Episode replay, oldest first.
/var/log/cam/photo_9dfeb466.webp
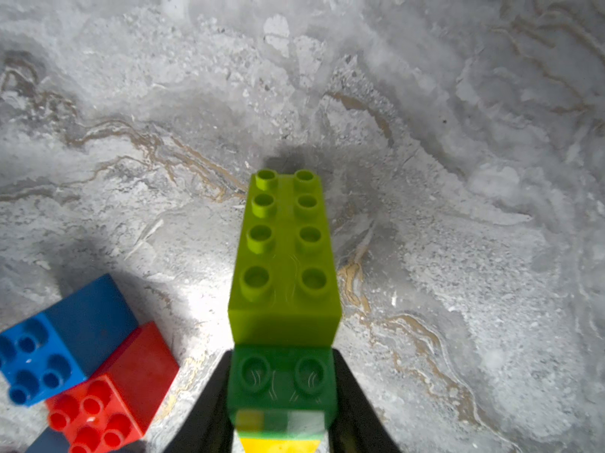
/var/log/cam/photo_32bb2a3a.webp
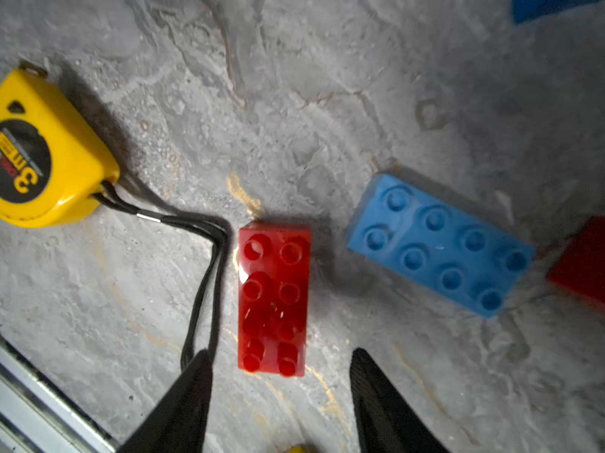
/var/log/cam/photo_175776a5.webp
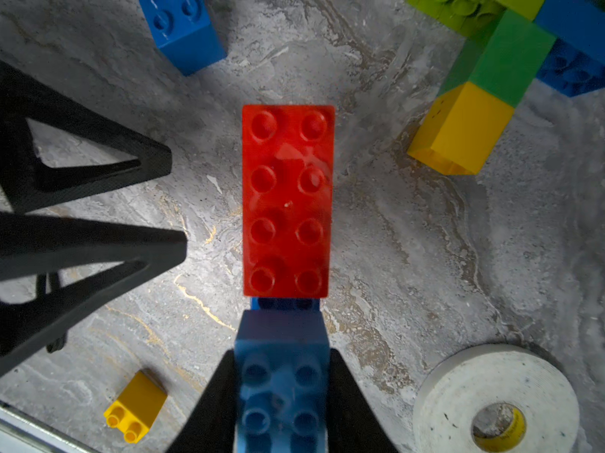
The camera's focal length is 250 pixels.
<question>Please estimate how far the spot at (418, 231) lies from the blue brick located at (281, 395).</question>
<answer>about 0.151 m</answer>
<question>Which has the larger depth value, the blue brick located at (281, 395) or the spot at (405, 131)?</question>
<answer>the spot at (405, 131)</answer>
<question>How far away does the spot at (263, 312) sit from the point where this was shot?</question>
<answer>about 0.098 m</answer>
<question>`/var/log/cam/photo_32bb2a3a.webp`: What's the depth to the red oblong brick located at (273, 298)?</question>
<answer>about 0.114 m</answer>
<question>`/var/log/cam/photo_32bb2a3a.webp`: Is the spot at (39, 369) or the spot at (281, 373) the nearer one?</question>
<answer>the spot at (281, 373)</answer>
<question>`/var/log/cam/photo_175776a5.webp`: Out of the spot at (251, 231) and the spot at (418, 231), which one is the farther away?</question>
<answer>the spot at (418, 231)</answer>
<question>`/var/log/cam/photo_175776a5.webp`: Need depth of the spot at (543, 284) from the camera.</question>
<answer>about 0.207 m</answer>
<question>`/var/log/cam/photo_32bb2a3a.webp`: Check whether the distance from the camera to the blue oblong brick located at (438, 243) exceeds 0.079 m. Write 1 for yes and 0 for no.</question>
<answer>1</answer>
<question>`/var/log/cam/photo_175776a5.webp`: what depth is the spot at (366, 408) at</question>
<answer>about 0.070 m</answer>
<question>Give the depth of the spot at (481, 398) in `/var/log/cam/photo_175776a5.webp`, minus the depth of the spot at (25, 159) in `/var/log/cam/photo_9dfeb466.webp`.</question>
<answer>0.092 m</answer>
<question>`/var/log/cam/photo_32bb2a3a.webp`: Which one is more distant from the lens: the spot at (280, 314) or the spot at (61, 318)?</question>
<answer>the spot at (61, 318)</answer>
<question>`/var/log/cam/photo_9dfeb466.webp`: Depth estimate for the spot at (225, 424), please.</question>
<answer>about 0.074 m</answer>
